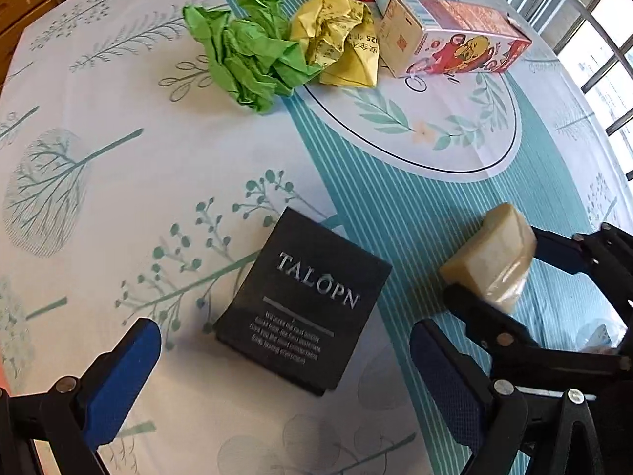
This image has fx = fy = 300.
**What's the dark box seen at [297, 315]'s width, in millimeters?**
59 millimeters

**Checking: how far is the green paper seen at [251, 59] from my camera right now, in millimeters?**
137 millimeters

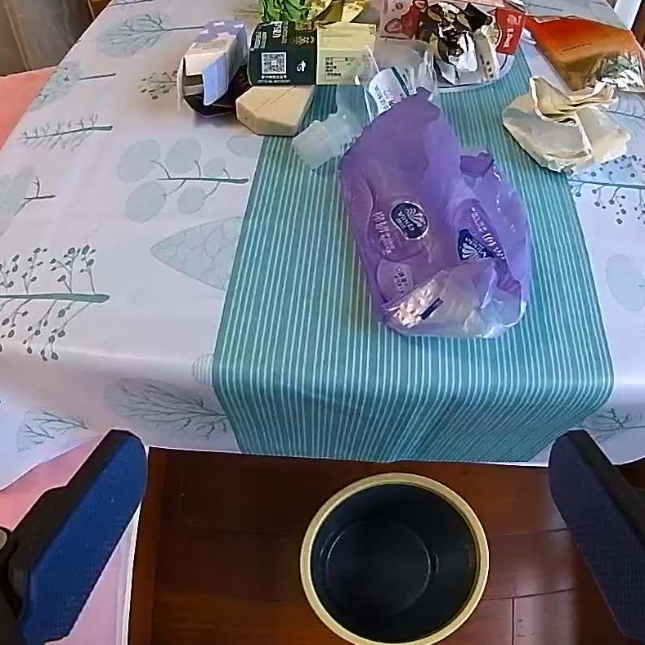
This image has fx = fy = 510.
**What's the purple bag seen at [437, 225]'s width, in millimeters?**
97 millimeters

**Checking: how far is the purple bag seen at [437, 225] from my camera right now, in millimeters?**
279 millimeters

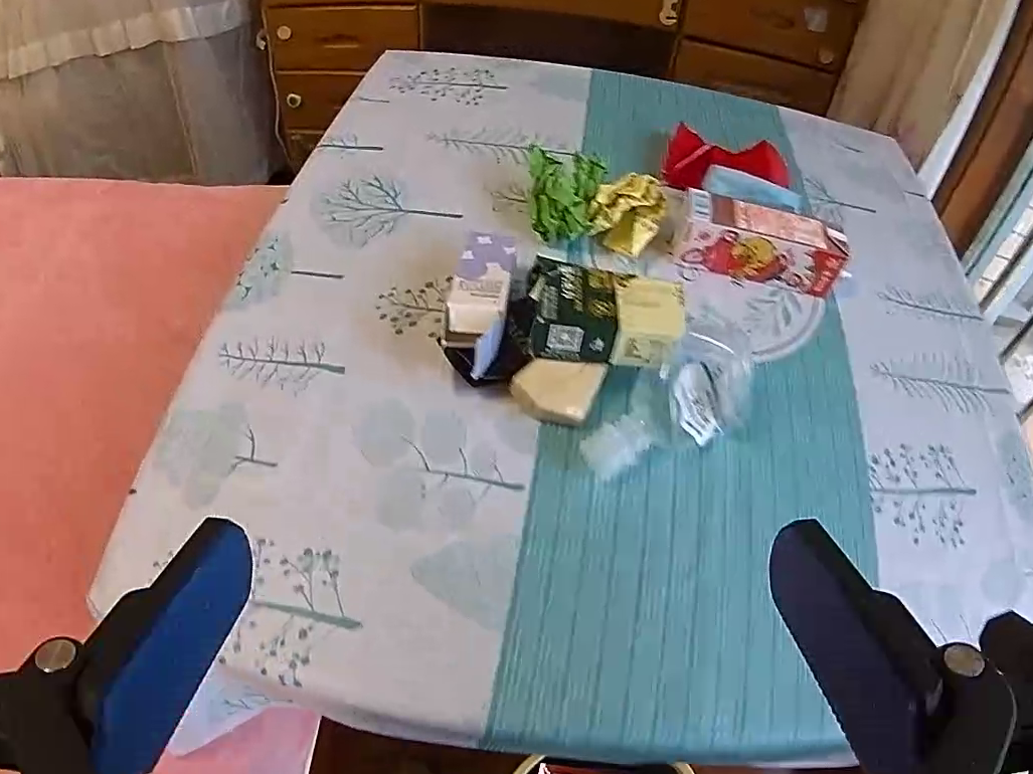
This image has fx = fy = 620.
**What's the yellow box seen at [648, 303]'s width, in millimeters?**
41 millimeters

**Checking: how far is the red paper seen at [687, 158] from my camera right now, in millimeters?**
525 millimeters

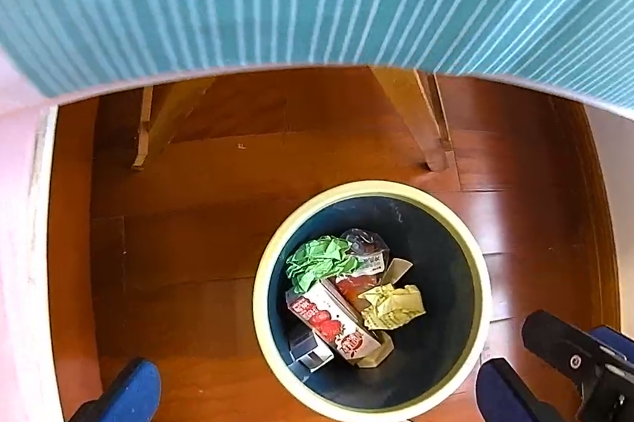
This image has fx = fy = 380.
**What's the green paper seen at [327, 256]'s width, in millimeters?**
45 millimeters

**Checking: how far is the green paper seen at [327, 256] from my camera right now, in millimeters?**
430 millimeters

